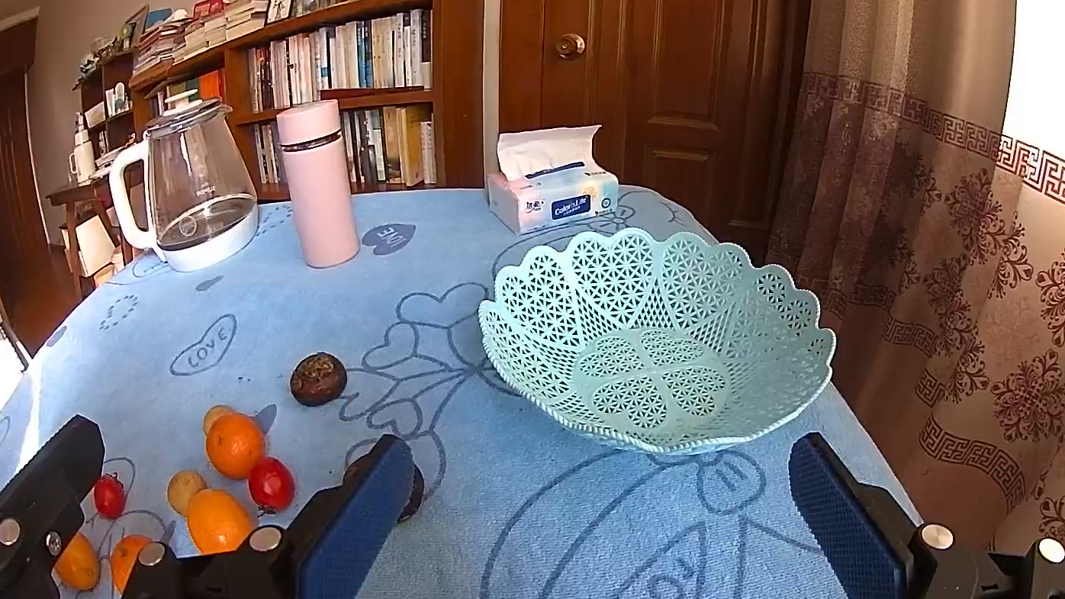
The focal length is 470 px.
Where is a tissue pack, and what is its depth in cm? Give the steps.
Position in the image: (553, 181)
Endpoints: (538, 130), (561, 223)
Size in pixels = √((561 − 538)² + (223 − 130)²) = 96 px
Real size ≈ 10.7 cm
Depth = focal length × real size / size in pixels = 470 × 10.7 / 96 = 52.4 cm
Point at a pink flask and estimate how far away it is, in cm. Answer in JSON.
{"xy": [316, 164], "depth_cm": 36.9}
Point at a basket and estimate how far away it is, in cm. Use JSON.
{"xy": [646, 342], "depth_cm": 33.6}
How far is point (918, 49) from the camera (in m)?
0.587
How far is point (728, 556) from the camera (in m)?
0.195
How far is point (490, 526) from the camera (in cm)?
20.9
